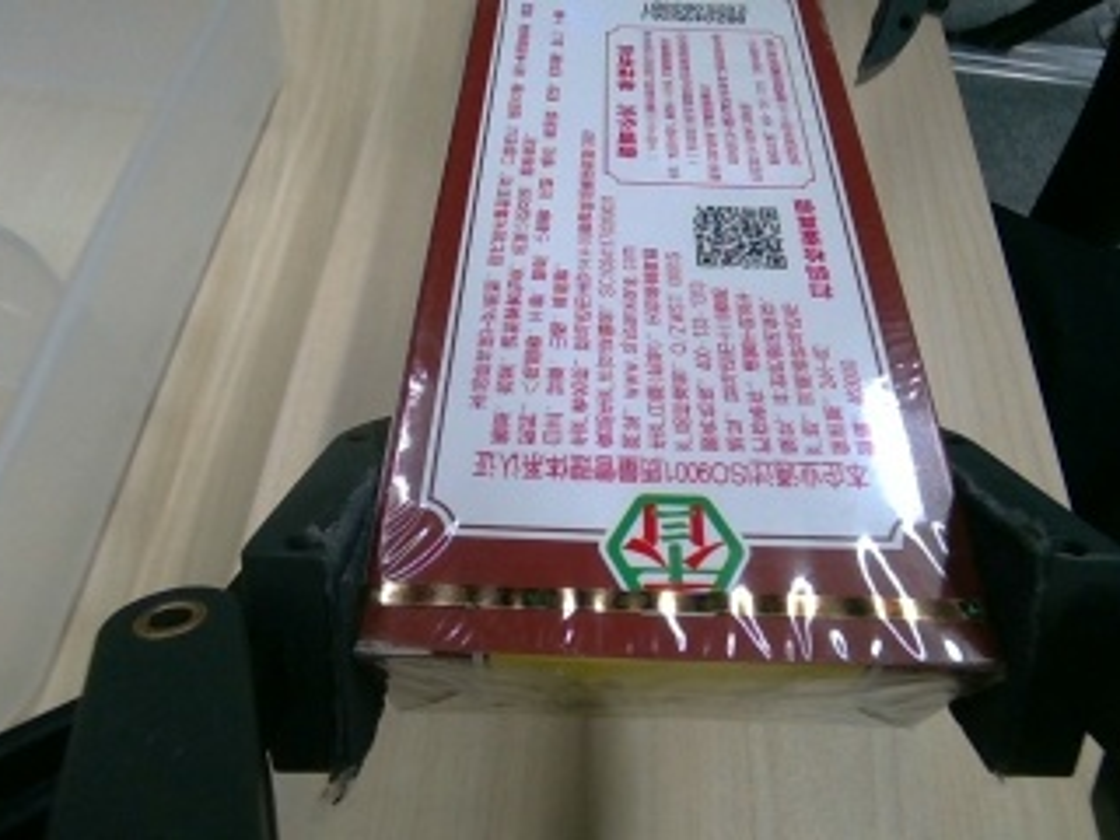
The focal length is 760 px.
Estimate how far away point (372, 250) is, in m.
0.211
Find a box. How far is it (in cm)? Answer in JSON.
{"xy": [666, 498], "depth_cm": 8.0}
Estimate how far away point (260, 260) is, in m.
0.207
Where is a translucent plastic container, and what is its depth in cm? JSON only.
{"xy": [50, 120], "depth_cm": 22.4}
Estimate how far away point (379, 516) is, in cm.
7.9
